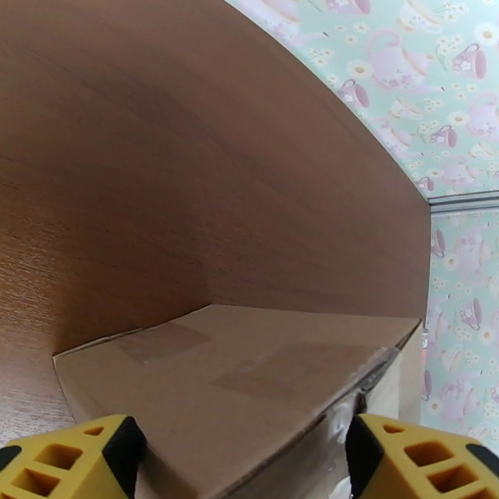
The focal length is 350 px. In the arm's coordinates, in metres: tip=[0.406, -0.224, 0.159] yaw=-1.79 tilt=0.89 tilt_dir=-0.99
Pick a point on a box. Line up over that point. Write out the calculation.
Box: pixel (244, 397)
Spot straight below the gripper: (246, 425)
Gap right in the picture ≈ 0.014 m
Gap up in the picture ≈ 0.002 m
Picture right, in the arm's axes = (cos(yaw), sin(yaw)) = (cos(-1.79), sin(-1.79)) = (-0.217, -0.976)
Picture up, in the arm's axes = (-sin(yaw), cos(yaw)) = (0.976, -0.217)
Move = gap right × picture right + gap up × picture up = 0.014 × (-0.217, -0.976) + 0.002 × (0.976, -0.217) = (-0.001, -0.014) m
Goal = tip + move = (0.406, -0.224) + (-0.001, -0.014) = (0.405, -0.238) m
Length of the move = √((-0.001)² + (-0.014)²) = 0.014 m
Lined up already (within 0.02 m)? 0.014 < 0.02, so yes
